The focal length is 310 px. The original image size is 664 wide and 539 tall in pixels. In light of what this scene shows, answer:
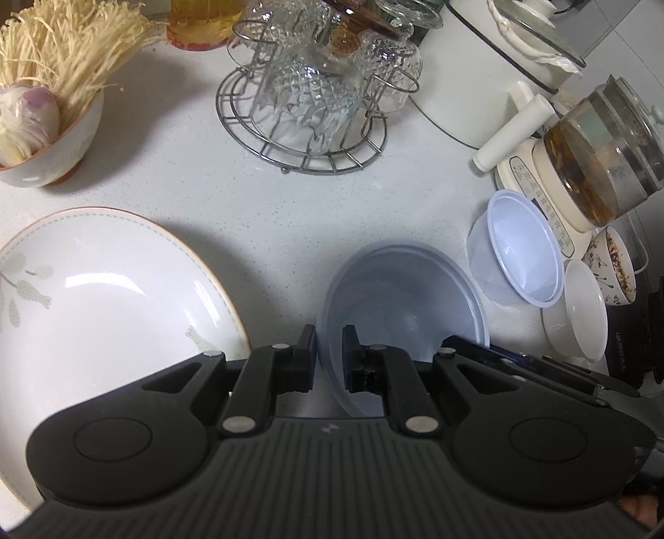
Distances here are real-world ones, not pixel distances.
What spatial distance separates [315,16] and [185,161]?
14.6 centimetres

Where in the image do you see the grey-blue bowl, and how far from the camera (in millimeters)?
(399, 298), 213 millimeters

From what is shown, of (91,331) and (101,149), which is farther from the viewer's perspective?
(101,149)

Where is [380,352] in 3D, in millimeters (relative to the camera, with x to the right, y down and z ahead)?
(18, 34, 110)

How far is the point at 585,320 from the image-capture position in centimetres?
28.5

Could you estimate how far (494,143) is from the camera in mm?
275

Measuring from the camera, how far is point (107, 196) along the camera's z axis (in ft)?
0.61

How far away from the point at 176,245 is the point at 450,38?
0.33 metres

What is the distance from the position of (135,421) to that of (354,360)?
78 mm

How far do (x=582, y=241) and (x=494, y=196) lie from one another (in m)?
0.20

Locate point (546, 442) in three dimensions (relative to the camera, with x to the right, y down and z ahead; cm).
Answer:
(4.5, 3.8, 4.5)

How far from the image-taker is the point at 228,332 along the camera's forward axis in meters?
0.14

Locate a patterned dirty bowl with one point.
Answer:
[614, 265]

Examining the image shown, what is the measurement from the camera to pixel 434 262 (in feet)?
0.64

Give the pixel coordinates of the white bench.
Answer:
(266,199)

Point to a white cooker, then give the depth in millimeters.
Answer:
(477, 83), 264 millimeters

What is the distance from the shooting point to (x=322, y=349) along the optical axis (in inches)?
6.05

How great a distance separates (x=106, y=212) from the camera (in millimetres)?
133

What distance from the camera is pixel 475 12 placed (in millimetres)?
210

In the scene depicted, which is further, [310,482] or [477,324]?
[477,324]

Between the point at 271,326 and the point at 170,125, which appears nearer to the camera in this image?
the point at 271,326
